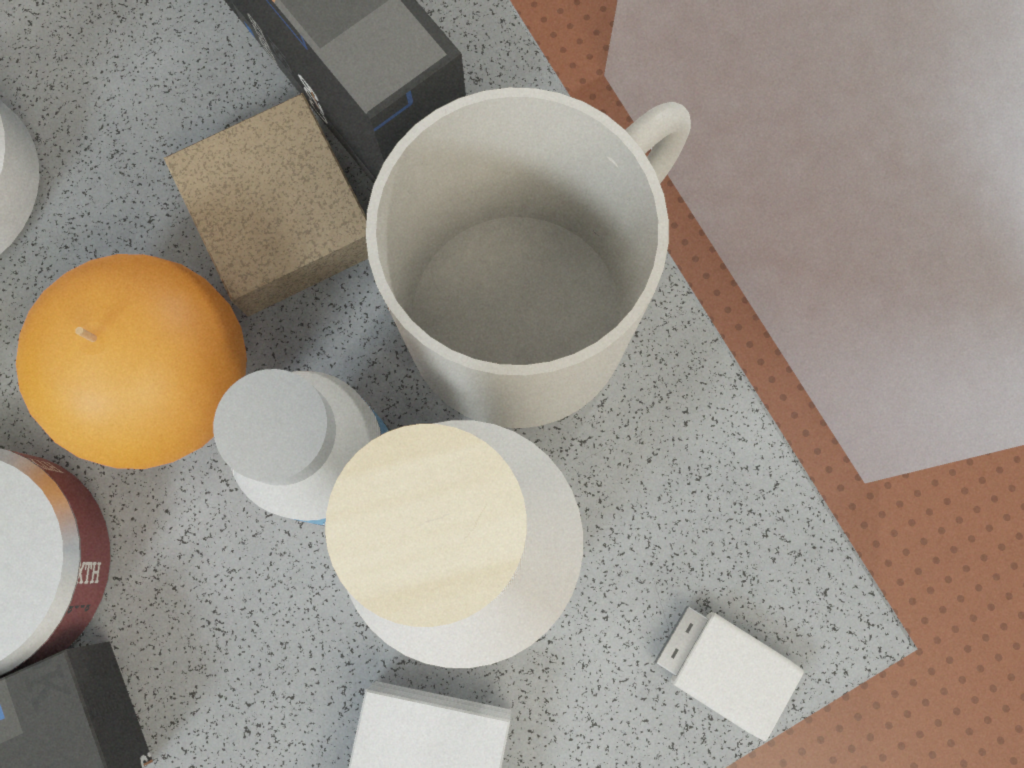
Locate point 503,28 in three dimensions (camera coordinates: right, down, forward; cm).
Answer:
(-0.4, -15.4, 41.0)

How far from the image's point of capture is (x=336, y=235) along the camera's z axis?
0.366 metres

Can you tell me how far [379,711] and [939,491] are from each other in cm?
89.6

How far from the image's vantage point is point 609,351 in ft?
0.944

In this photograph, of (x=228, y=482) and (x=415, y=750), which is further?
(x=228, y=482)

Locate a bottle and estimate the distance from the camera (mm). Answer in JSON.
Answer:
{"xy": [292, 438], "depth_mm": 250}

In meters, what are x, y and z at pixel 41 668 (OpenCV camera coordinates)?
(-0.161, 0.097, 0.324)

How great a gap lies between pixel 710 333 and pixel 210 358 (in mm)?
193

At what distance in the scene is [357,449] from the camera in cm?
27.8

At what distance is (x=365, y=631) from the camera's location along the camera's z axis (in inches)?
14.27

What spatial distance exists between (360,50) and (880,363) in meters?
0.696

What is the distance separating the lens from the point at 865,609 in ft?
1.192

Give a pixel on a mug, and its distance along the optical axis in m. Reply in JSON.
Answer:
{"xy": [522, 247], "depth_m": 0.387}

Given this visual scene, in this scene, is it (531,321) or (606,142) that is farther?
(531,321)

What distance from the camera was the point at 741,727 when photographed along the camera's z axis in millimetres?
346

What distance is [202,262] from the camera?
391 millimetres

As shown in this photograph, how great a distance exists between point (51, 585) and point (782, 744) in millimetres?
870

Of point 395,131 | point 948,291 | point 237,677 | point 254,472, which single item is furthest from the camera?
point 948,291

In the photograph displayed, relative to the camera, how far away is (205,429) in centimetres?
33.6
